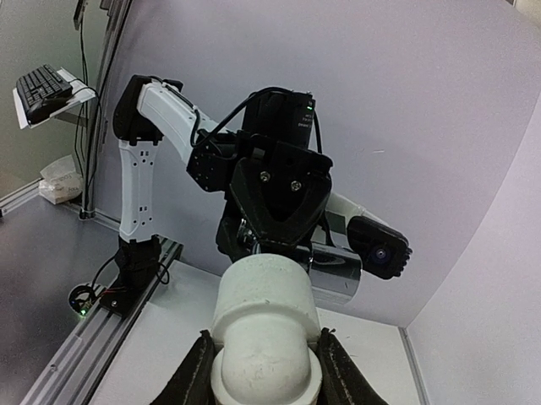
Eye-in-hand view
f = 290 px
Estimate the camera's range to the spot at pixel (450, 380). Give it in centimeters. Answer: I'd say 53.2 cm.
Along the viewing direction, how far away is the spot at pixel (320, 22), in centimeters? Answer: Close to 52.6 cm.
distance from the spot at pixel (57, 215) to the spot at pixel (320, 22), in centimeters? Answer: Looks like 85.7 cm.
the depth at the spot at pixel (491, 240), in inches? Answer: 23.5 in.
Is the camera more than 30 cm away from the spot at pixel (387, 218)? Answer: Yep
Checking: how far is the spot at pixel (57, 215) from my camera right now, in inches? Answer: Estimated at 27.8 in.
